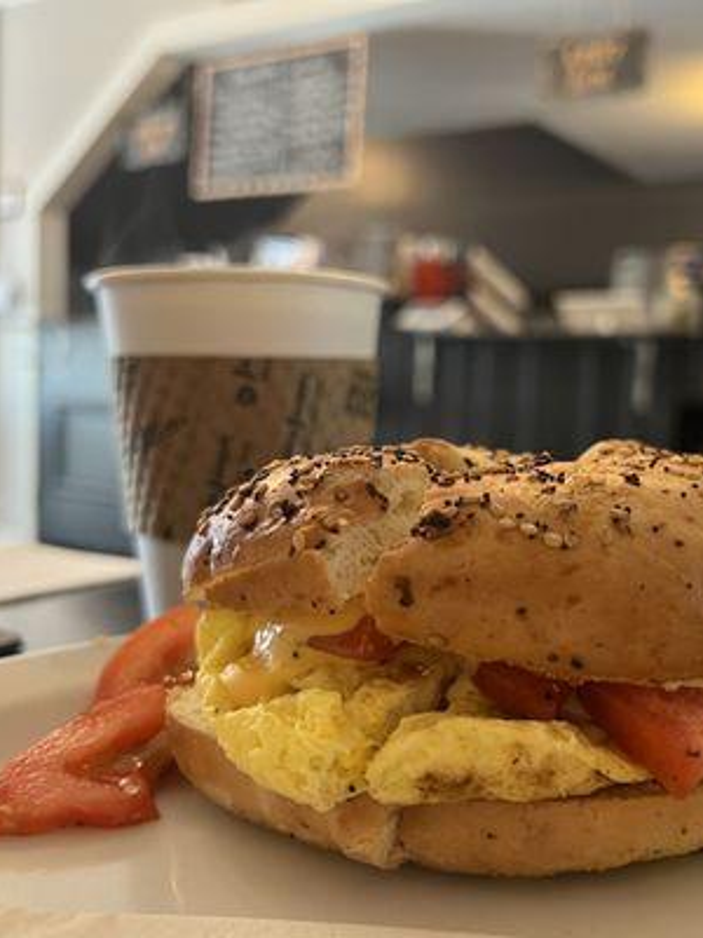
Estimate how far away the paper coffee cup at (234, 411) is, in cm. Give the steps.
Endpoints: (150, 264), (150, 618)
Physical size ≈ 10.2 cm
Size in the image = 618 - 264 = 354 px
Focal length ≈ 1040 px
Depth = focal length × physical size / size in the image = 1040 × 10.2 / 354 = 30.0 cm
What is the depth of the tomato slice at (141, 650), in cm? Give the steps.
Endpoints: (93, 699), (195, 624)
Physical size ≈ 3.3 cm
Size in the image = √((195 - 93)² + (699 - 624)²) = 127 px
Depth = focal length × physical size / size in the image = 1040 × 3.3 / 127 = 27.0 cm
